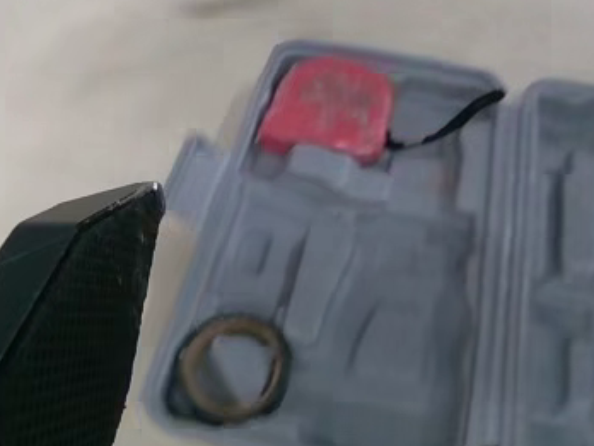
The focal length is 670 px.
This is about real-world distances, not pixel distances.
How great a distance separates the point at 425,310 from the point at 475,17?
0.19 metres

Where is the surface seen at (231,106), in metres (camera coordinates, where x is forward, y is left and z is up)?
(0.344, 0.033, 0.060)

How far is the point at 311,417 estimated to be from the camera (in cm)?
25.4

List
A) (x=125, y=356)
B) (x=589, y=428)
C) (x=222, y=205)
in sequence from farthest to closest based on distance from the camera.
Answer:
(x=222, y=205)
(x=589, y=428)
(x=125, y=356)

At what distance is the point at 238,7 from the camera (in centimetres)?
38.2

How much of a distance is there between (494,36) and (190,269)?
0.701ft

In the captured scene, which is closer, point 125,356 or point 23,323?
point 23,323

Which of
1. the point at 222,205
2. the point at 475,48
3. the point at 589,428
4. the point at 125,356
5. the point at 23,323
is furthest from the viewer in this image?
the point at 475,48

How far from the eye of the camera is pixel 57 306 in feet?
0.23

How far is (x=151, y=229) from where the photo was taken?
0.10m

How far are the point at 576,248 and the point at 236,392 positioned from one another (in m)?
0.15

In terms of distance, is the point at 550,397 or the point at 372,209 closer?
the point at 550,397

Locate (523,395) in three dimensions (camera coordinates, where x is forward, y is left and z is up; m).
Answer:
(0.246, -0.083, -0.062)

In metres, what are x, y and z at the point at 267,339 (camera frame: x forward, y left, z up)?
(0.266, 0.011, -0.044)

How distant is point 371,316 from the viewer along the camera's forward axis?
274 mm

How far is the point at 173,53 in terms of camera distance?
365 mm

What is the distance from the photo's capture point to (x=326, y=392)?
0.26 metres

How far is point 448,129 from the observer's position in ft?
1.03

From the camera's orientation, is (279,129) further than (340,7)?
No

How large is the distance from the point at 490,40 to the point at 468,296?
16.2cm

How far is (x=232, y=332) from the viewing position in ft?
0.89

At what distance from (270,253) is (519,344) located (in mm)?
107

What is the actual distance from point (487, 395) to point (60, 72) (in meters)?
0.27
